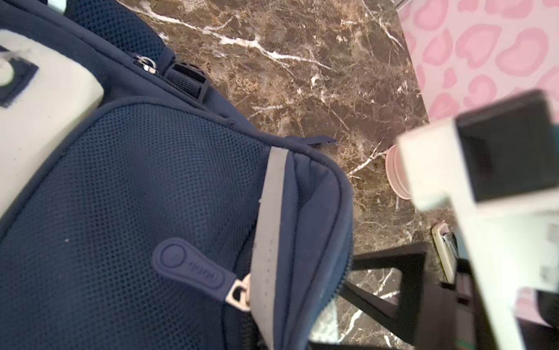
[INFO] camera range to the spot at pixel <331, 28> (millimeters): 475
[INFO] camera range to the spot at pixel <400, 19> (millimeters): 639
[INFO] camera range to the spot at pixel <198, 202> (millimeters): 134
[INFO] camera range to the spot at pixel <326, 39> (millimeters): 461
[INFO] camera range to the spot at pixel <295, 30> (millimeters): 428
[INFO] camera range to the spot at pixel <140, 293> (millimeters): 113
